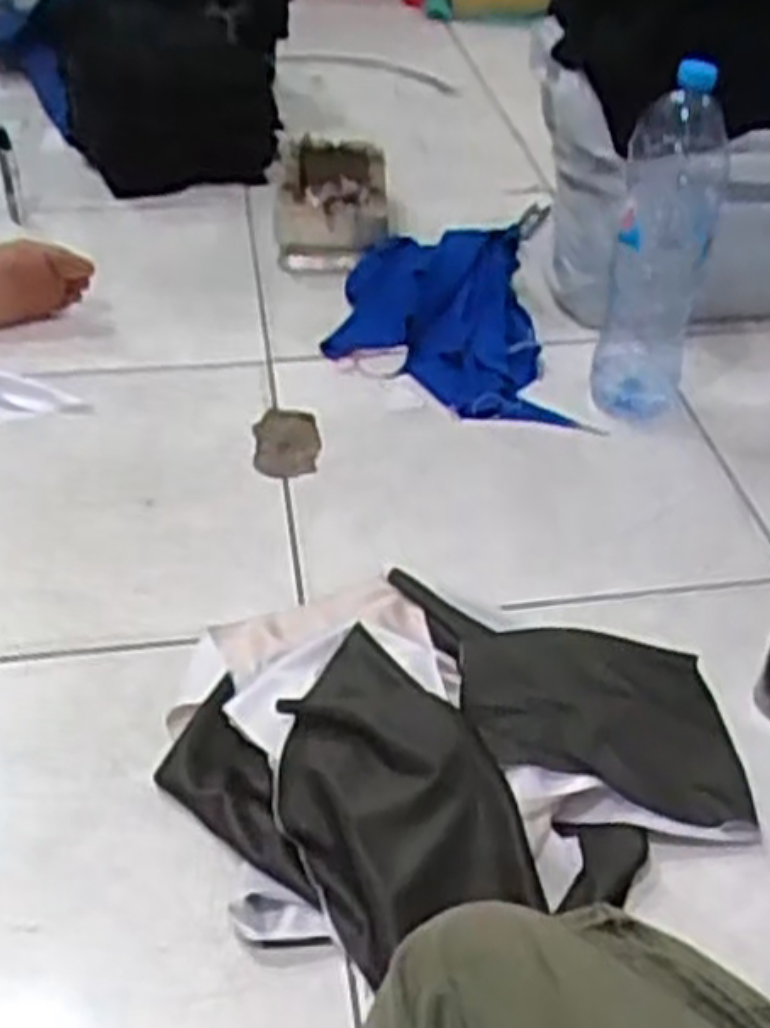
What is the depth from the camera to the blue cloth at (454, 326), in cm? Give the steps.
Opposite edges: (350, 272), (588, 428)
True size across the view ≈ 28.9 cm
Size in pixels = sqrt((588 - 350)^2 + (428 - 272)^2) = 285 px
Focal length ≈ 1220 px
Distance from the camera = focal length * true size / size in pixels = 1220 * 28.9 / 285 = 123.7 cm
